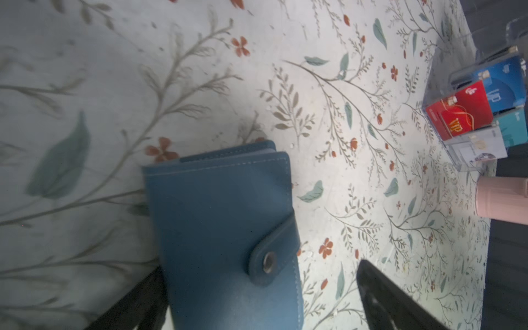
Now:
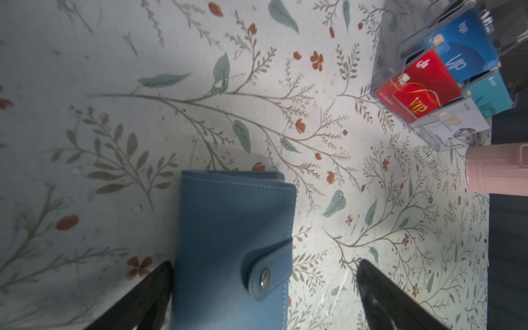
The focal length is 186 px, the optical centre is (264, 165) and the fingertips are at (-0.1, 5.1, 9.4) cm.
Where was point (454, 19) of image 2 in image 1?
[501, 61]
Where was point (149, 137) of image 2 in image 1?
[304, 98]
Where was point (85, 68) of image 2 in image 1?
[282, 41]
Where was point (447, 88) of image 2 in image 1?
[483, 114]
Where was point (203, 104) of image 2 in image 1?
[332, 85]
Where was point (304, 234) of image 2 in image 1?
[371, 204]
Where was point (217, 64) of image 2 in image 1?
[342, 58]
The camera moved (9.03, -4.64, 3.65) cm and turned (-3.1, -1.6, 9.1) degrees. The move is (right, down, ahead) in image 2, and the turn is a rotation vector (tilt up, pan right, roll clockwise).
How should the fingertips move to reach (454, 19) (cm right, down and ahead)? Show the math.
Same point in image 1: (501, 61)
Lens distortion: small
Without the rotation = (501, 61) rotated by (3.1, 1.6, -9.1) degrees = (503, 3)
Disparity in x = 503 - 454 = 49 px
Pixels from centre = 503 - 264 = 239 px
Depth = (focal length × move right - pixels from centre × move ahead) / disparity = (186 × 9.03 - 239 × 3.65) / 49 = (1679.58 - 872.35) / 49 = 807.23 / 49 = 16.5 cm
Right of the camera ≈ 16.9 cm
Down from the camera ≈ -12.2 cm
Offset = (right, down, depth) - fingertips = (16.9, -12.2, 16.5) - (-0.1, 5.1, 9.4) = (17.0, -17.3, 7.1) cm
Between the fingers? no
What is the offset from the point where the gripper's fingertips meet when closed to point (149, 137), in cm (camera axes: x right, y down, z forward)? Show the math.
Same point in image 1: (304, 98)
Lens distortion: small
Without the rotation = (304, 98) rotated by (3.1, 1.6, -9.1) degrees = (298, 80)
Disparity in x = 298 - 149 = 149 px
Pixels from centre = 298 - 264 = 34 px
Depth = (focal length × move right - pixels from centre × move ahead) / disparity = (186 × 9.03 - 34 × 3.65) / 149 = (1679.58 - 124.1) / 149 = 1555.48 / 149 = 10.4 cm
Right of the camera = (x - centre x) × depth / focal length = (149 - 264) × 10.4 / 186 = -6.4 cm
Down from the camera = (y - centre y) × depth / focal length = (137 - 165) × 10.4 / 186 = -1.6 cm
Offset = (right, down, depth) - fingertips = (-6.4, -1.6, 10.4) - (-0.1, 5.1, 9.4) = (-6.3, -6.7, 1.0) cm
Between the fingers? no
